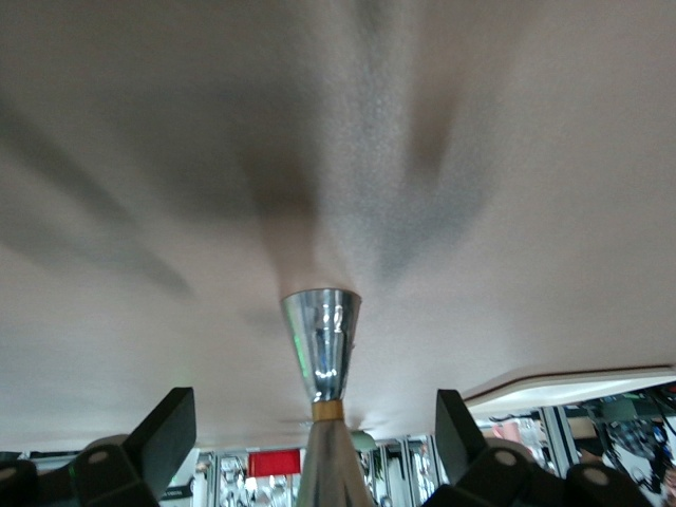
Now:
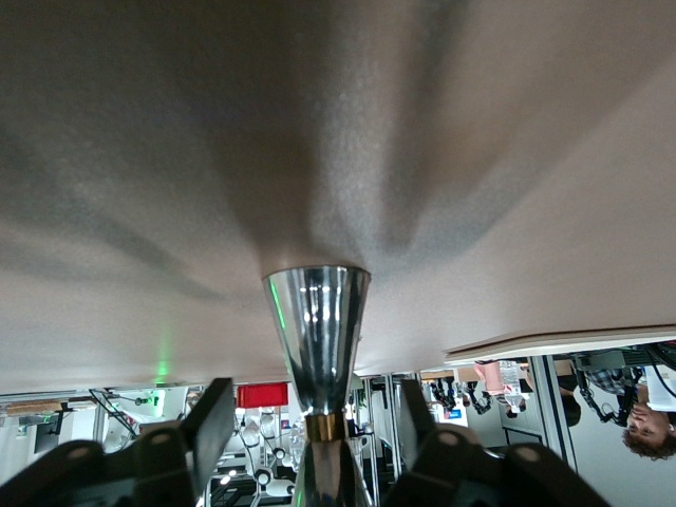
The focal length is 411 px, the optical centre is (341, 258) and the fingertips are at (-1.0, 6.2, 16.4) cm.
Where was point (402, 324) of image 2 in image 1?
[405, 358]
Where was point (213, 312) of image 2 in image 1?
[237, 338]
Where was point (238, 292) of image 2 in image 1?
[259, 315]
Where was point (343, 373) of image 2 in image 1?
[342, 373]
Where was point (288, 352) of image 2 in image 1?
[299, 364]
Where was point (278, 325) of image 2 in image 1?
[293, 343]
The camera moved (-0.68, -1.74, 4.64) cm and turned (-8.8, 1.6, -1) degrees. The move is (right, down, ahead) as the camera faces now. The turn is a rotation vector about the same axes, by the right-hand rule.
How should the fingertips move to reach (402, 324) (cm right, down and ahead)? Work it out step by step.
In image 1: (405, 358)
Lens distortion: small
Without the rotation = (405, 358) rotated by (8.8, -1.6, 1) degrees = (391, 294)
Disparity in y = 294 - 324 = -30 px
Pixels from centre = 294 - 258 = 36 px
Depth = (focal length * move down - pixels from centre * move ahead) / disparity = (411 * (-1.74) - 36 * 4.64) / (-30) = (-715.14 - 167.04) / (-30) = -882.18 / (-30) = 29.4 cm
Right of the camera = (x - centre x) * depth / focal length = (402 - 341) * 29.4 / 411 = 4.4 cm
Down from the camera = (y - centre y) * depth / focal length = (324 - 258) * 29.4 / 411 = 4.7 cm
From the fingertips = (right, down, depth) - fingertips = (4.4, 4.7, 29.4) - (-1.0, 6.2, 16.4) = (5.4, -1.5, 13.0) cm
Between the fingers? no
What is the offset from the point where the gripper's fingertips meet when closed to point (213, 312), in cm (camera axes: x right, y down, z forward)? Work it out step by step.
In image 1: (237, 338)
Lens distortion: small
Without the rotation = (237, 338) rotated by (8.8, -1.6, 1) degrees = (226, 272)
Disparity in y = 272 - 312 = -40 px
Pixels from centre = 272 - 258 = 14 px
Depth = (focal length * move down - pixels from centre * move ahead) / disparity = (411 * (-1.74) - 14 * 4.64) / (-40) = (-715.14 - 64.96) / (-40) = -780.1 / (-40) = 19.5 cm
Right of the camera = (x - centre x) * depth / focal length = (213 - 341) * 19.5 / 411 = -6.1 cm
Down from the camera = (y - centre y) * depth / focal length = (312 - 258) * 19.5 / 411 = 2.6 cm
From the fingertips = (right, down, depth) - fingertips = (-6.1, 2.6, 19.5) - (-1.0, 6.2, 16.4) = (-5.1, -3.6, 3.1) cm
Between the fingers? no
